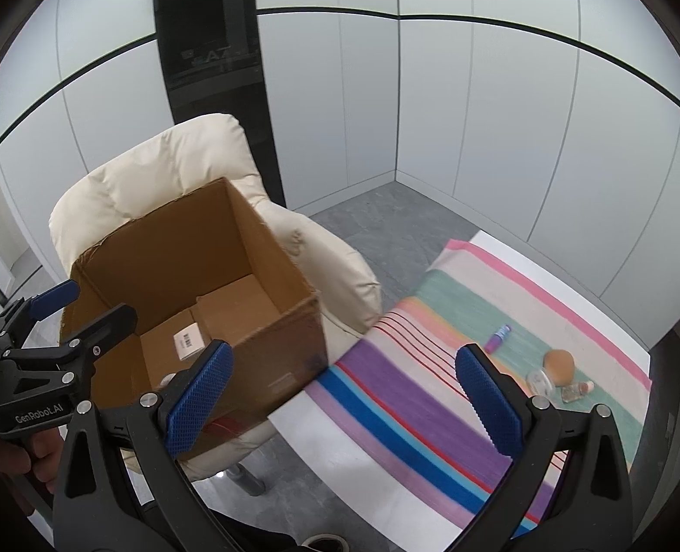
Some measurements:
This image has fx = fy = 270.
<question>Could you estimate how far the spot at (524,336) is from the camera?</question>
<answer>346 mm.</answer>
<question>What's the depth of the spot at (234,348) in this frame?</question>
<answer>Maybe 189 mm.</answer>
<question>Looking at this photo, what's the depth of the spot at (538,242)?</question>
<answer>Estimated at 973 mm.</answer>
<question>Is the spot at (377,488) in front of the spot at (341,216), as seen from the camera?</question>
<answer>yes</answer>
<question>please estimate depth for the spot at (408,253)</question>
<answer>About 1147 mm from the camera.</answer>
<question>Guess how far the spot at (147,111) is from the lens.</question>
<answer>It's 596 mm away.</answer>
